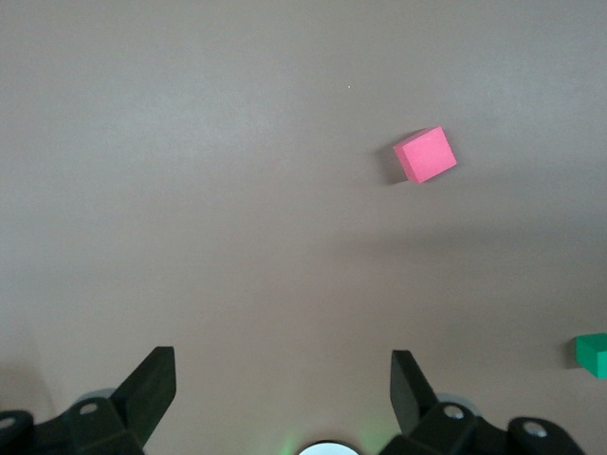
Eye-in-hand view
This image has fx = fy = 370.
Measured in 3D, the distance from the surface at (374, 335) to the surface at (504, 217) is 29 cm.
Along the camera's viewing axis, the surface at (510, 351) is 64 cm out.
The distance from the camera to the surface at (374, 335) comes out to 64 cm.
